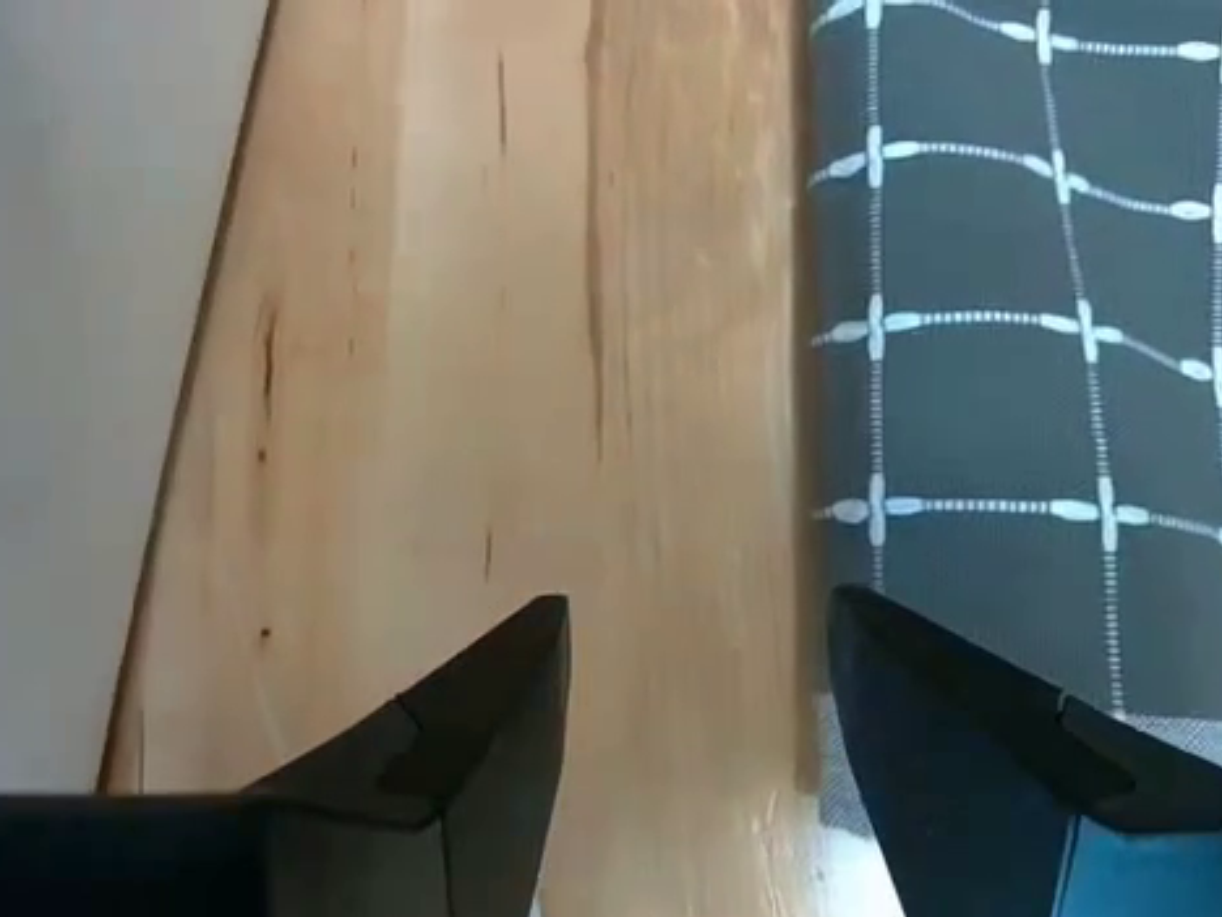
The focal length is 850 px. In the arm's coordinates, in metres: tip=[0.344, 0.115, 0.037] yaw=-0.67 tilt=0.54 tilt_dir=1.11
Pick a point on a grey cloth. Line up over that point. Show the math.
Grey cloth: at (1142, 186)
Where the gripper would land: (727, 627)
Error right in the image: about 0.078 m
Error up in the image: about 0.080 m
Image right, in the arm's axes = (cos(yaw), sin(yaw)) = (cos(-0.67), sin(-0.67)) = (0.784, -0.621)
Image up, in the arm's axes = (-sin(yaw), cos(yaw)) = (0.621, 0.784)
Move = error right * image right + error up * image up = 0.078 * (0.784, -0.621) + 0.080 * (0.621, 0.784) = (0.111, 0.014) m
Target = tip + move = (0.344, 0.115) + (0.111, 0.014) = (0.455, 0.129) m
Distance to move = sqrt(0.111^2 + 0.014^2) = 0.112 m
Lined up to begin with (within 0.02 m)? 0.112 >= 0.02, so no
